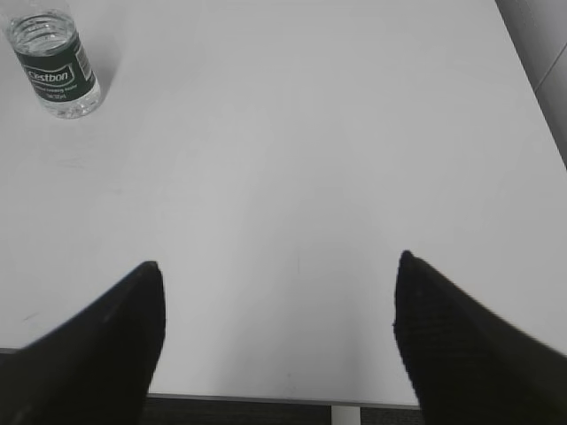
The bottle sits 35.5 centimeters from the gripper's fingertips.
